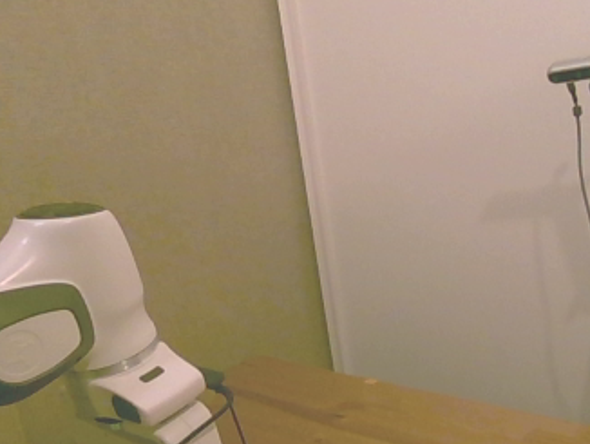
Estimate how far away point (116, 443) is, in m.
0.657
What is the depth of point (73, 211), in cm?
55.7
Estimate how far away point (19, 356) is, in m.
0.510
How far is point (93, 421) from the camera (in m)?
0.671
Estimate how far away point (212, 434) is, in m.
0.605
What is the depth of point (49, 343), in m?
0.526
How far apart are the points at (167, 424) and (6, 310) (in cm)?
15.6
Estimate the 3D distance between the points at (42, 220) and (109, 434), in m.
0.221
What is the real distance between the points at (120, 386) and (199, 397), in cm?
6.7
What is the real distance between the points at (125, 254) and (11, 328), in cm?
11.5
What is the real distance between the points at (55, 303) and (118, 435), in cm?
17.6
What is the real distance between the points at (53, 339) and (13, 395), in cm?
4.9
